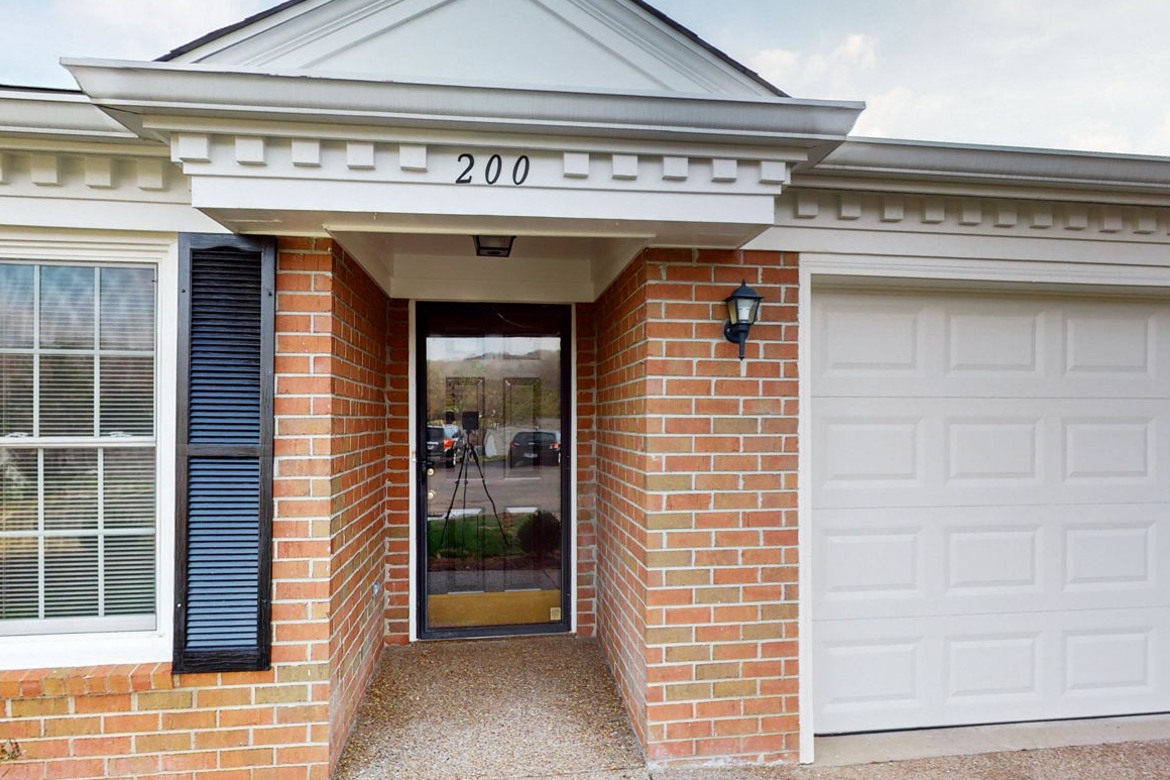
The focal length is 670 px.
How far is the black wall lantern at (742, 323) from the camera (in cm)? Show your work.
Opposite edges: (759, 294), (738, 357)
Actual size ~ 29.2 cm
Apparent size = sqrt((759 - 738)**2 + (357 - 294)**2) = 66 px
Distance = focal length * actual size / apparent size = 670 * 29.2 / 66 = 296.4 cm
